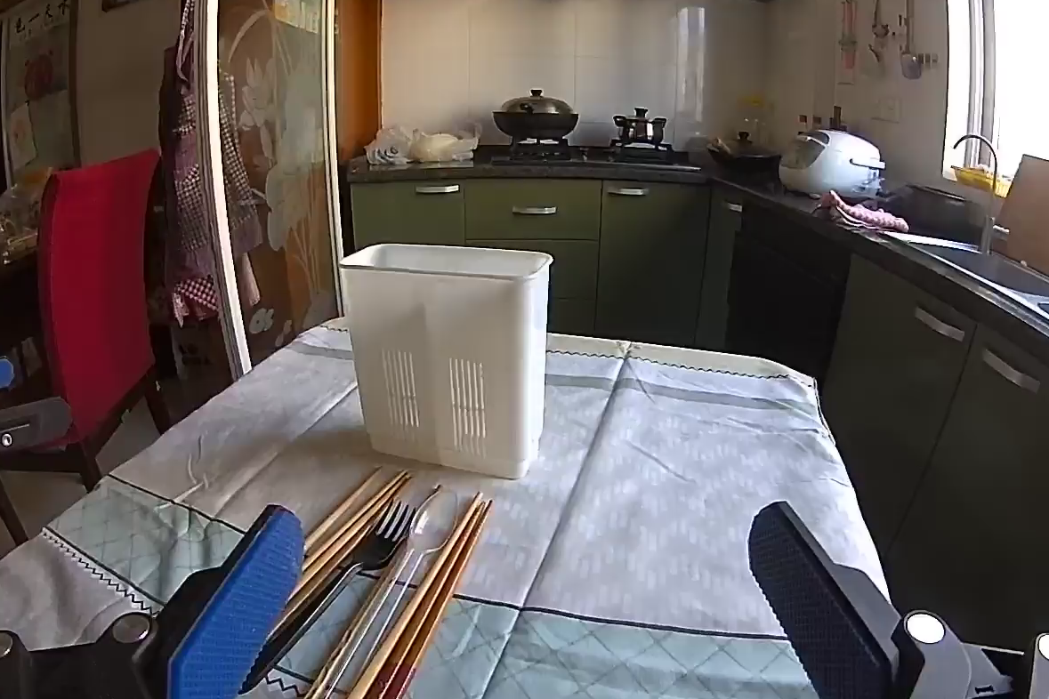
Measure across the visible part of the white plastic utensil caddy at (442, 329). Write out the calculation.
True size ≈ 16.7 cm
Endpoints: (435, 462), (447, 247)
Size in pixels = √((447 - 435)² + (462 - 247)²) = 215 px
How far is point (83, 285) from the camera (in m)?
0.882
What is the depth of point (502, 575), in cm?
32.5
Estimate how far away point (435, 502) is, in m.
0.386
